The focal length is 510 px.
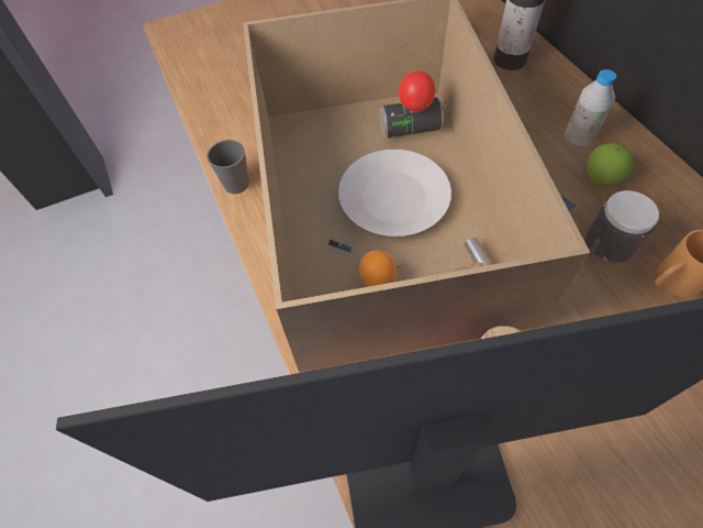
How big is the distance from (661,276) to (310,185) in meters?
0.631

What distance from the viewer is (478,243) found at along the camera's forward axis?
2.893 feet

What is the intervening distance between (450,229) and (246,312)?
1.054 metres

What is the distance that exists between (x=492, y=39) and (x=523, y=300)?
78.9 centimetres

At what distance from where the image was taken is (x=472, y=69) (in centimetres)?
90.7

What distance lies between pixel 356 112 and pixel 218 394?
888 mm

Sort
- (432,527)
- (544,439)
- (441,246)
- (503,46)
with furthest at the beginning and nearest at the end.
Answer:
(503,46), (441,246), (544,439), (432,527)

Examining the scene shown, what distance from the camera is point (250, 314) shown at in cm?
179.2

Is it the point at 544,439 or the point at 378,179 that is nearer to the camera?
the point at 544,439

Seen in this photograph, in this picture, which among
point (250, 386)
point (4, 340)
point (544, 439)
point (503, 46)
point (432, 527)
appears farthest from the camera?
point (4, 340)

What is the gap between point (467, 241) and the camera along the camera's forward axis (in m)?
0.888

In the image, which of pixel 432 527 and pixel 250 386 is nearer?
pixel 250 386

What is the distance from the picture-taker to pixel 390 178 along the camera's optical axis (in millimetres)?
996

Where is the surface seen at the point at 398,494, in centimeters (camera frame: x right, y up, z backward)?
(6.4, -31.5, -69.2)

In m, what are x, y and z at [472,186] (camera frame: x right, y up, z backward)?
(0.236, 0.151, -0.983)

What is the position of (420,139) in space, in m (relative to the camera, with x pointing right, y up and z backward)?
(0.143, 0.260, -1.056)

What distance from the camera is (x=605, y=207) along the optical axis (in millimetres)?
835

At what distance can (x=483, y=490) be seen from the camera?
2.265ft

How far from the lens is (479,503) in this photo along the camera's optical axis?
2.237ft

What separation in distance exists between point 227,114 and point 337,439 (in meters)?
0.860

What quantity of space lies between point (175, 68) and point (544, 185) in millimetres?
930

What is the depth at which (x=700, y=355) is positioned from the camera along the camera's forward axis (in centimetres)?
44.8
